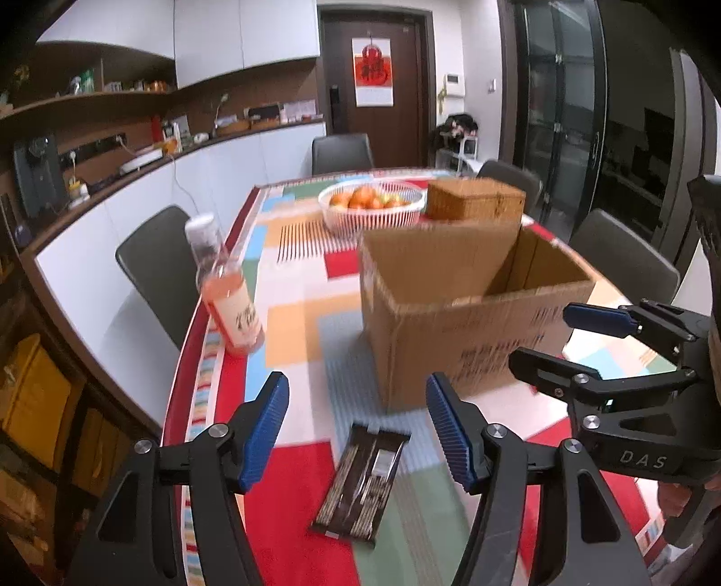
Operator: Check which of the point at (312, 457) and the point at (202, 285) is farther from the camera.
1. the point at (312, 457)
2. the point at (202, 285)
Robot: 2
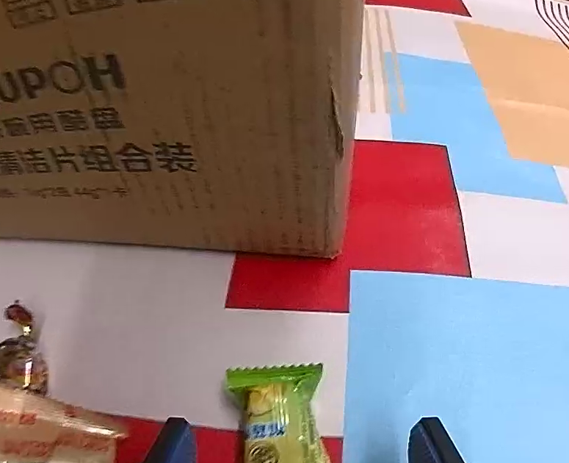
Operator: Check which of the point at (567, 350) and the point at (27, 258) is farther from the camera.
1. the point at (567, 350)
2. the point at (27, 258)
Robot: 2
